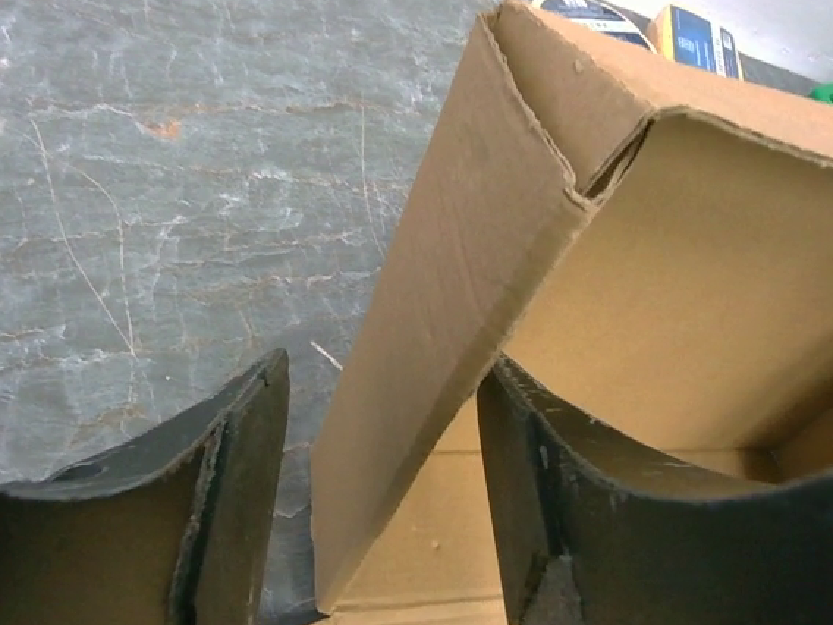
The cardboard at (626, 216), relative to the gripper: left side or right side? Right.
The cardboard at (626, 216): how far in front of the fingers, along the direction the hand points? 43 mm.
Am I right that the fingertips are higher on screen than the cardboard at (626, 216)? No.
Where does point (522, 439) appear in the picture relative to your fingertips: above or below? Below.
